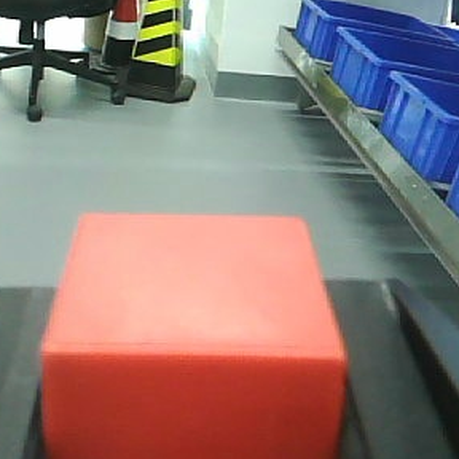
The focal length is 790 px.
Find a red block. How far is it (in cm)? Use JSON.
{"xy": [196, 357], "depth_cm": 8.1}
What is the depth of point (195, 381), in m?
0.08
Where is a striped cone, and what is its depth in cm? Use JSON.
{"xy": [121, 34], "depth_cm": 367.7}
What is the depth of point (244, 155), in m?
2.89
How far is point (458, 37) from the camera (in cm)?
296.4
